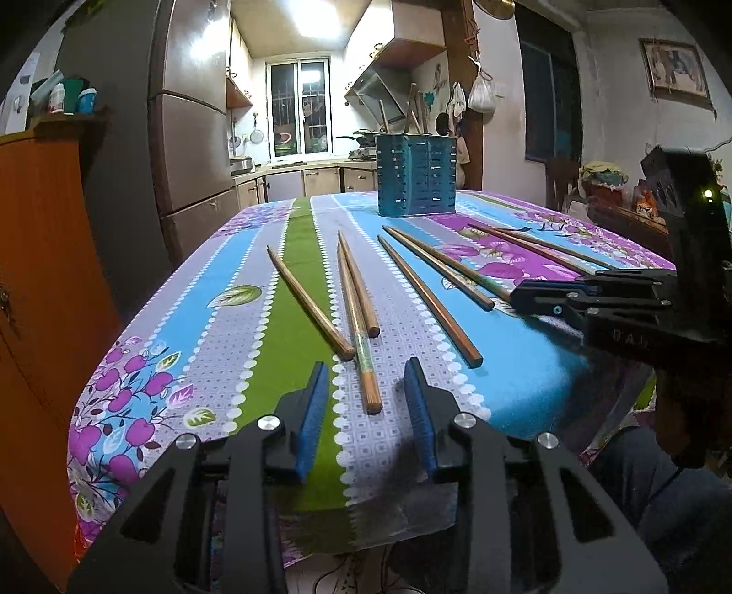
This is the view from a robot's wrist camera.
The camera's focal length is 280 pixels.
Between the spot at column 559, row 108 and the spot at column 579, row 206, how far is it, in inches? My estimate is 32.5 in.
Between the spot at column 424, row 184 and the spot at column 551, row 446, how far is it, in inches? My estimate is 17.3 in.
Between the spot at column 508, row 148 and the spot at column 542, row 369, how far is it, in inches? My estimate is 68.2 in.
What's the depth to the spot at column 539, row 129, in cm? That's 138.0 cm.
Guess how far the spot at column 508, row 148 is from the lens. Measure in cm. Close to 134.9 cm.
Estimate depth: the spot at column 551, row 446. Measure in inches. I'd estimate 2.5 in.
